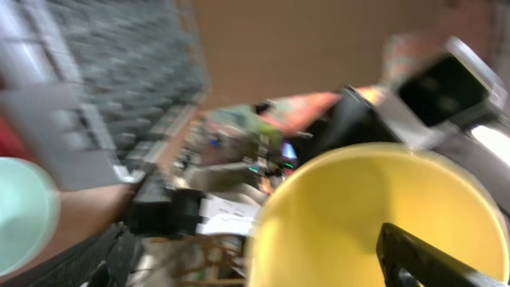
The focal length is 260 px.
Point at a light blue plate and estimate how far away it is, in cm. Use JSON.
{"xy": [29, 199], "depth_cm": 30.9}
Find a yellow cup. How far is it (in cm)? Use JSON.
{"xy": [351, 203], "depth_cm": 11.3}
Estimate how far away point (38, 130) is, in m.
0.34
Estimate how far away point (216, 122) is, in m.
2.38
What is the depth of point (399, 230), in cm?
8.3
